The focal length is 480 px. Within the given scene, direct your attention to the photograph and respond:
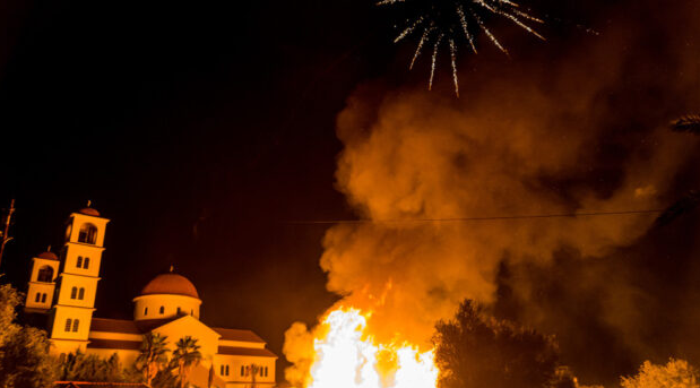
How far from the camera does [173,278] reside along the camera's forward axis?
71.5 meters

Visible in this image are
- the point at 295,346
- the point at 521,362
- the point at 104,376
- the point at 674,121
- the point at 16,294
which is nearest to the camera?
the point at 674,121

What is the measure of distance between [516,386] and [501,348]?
229cm

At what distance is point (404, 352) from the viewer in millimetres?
39127

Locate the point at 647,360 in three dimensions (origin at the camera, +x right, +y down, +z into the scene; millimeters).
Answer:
(34938, 19542, 57257)

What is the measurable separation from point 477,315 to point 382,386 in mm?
10714

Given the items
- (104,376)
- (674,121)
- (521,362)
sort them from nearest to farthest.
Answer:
(674,121)
(521,362)
(104,376)

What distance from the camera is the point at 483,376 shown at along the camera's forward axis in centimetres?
3006

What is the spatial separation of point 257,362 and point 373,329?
37376mm

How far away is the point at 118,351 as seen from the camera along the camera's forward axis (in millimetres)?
58912

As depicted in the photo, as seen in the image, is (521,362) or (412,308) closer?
(521,362)

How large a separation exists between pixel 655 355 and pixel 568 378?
113 feet

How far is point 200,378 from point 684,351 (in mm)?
58521

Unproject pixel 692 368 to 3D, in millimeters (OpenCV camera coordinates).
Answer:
(39207, 19941, 55865)

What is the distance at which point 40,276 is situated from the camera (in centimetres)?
6344

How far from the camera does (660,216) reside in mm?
12789

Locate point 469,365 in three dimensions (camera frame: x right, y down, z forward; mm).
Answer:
(7626, 10947, 30818)

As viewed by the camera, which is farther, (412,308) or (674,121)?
(412,308)

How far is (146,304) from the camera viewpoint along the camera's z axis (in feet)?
225

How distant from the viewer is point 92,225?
57.6 m

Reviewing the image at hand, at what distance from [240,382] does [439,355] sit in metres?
44.8

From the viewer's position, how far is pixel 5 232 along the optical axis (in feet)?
60.9

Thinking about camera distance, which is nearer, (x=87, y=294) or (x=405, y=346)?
(x=405, y=346)
